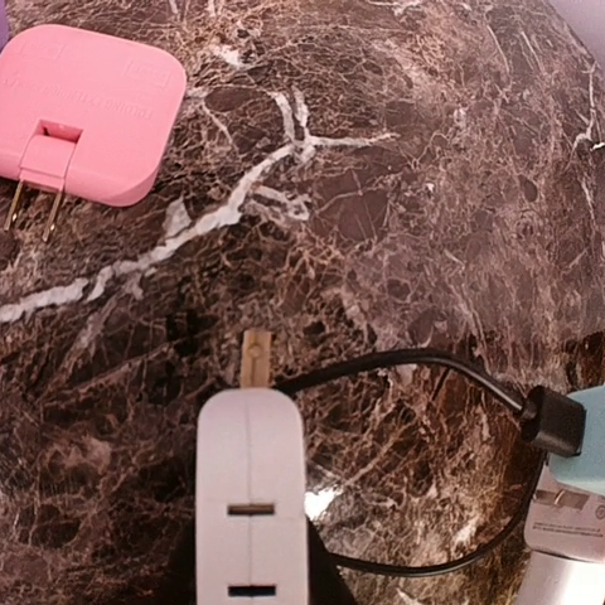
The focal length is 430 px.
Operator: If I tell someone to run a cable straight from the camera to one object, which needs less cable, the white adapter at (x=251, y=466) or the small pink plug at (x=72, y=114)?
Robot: The white adapter.
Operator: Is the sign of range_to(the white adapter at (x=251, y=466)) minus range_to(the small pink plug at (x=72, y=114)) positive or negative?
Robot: Negative.
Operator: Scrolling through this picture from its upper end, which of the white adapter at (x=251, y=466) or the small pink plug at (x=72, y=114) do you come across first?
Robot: The small pink plug.
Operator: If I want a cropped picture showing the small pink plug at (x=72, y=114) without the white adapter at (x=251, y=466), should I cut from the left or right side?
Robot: Right.
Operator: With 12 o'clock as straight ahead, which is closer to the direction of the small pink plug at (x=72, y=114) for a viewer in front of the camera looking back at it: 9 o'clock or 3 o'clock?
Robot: 3 o'clock.
